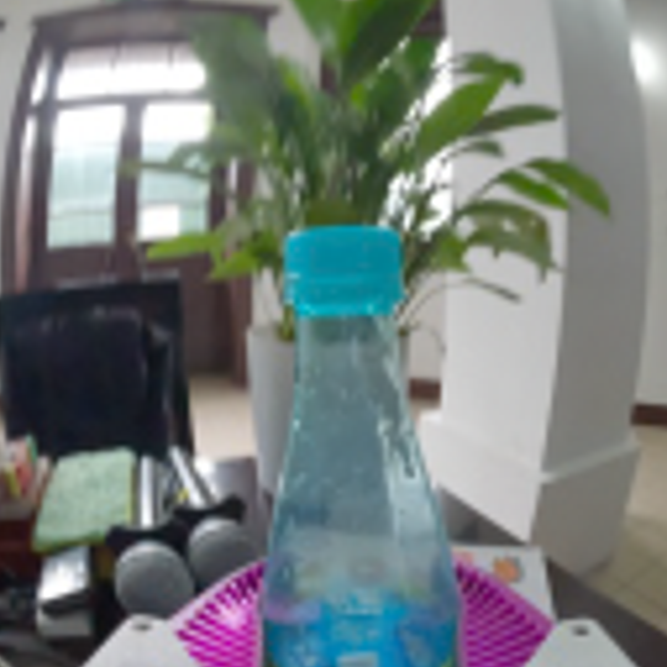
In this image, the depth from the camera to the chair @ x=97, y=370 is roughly 745 millimeters.
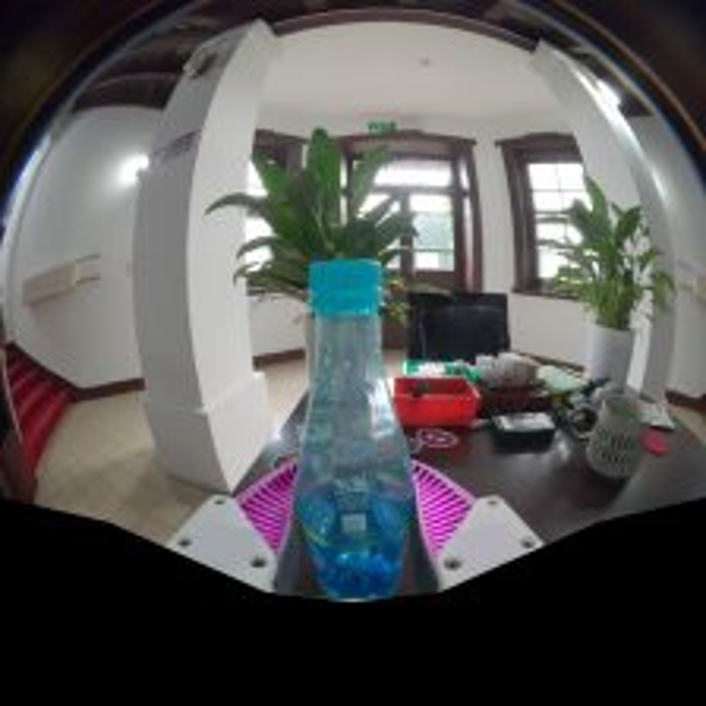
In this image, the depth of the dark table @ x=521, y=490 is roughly 231 millimeters.
